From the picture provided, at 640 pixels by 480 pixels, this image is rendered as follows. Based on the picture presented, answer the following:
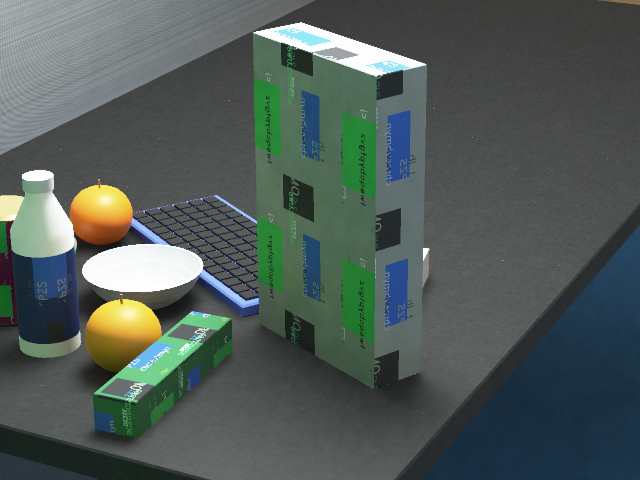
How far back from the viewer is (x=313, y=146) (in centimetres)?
151.9

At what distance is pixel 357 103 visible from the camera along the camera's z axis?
4.753 ft

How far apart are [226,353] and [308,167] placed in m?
0.208

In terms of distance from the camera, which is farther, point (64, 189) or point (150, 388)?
point (64, 189)

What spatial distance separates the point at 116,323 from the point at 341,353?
0.712 ft

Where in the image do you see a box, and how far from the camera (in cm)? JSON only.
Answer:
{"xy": [162, 375], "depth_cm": 148.5}

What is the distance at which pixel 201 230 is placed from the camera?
186.2 cm

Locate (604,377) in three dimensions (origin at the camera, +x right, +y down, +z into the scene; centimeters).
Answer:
(51.9, 25.1, 296.8)

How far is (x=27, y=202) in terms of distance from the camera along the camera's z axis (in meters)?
1.559

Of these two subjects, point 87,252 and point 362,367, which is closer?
point 362,367

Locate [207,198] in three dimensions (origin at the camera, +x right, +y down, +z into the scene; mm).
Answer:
(-135, -50, 1957)

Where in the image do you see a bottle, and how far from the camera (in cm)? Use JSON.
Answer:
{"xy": [44, 271], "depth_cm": 156.7}

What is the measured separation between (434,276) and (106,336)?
413 mm

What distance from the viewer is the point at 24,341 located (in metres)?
1.605

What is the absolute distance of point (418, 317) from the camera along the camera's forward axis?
1543 millimetres

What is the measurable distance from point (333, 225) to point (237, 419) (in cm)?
20.2

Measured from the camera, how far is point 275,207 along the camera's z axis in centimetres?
159.5

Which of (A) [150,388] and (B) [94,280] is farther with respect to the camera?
(B) [94,280]

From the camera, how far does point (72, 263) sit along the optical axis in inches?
62.48
